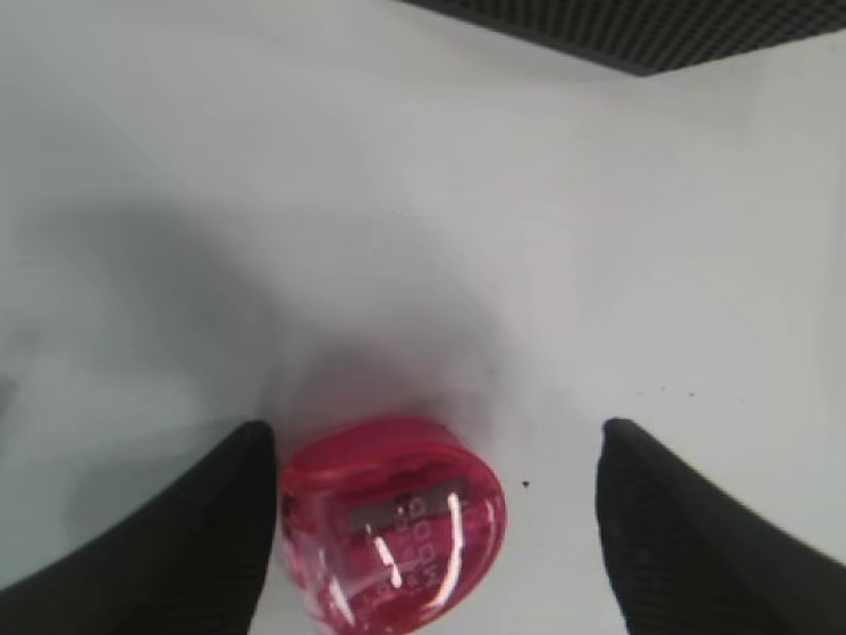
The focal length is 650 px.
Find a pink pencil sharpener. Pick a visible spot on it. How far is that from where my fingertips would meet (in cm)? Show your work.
Where the fingertips would meet: pixel (436, 467), depth ≈ 12.0 cm
Pink pencil sharpener: pixel (393, 523), depth ≈ 11.6 cm
Ahead = object depth - fingertip depth = 11.6 - 12.0 = -0.4 cm
Right of the fingertips ≈ -0.8 cm
Down from the fingertips ≈ 0.9 cm
Straight-line distance = sqrt(ahead^2 + right^2 + down^2) = sqrt((-0.4)^2 + (-0.8)^2 + 0.9^2) = 1.3 cm
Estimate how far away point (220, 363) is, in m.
0.116
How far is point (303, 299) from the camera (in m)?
0.120
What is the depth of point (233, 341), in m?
0.117
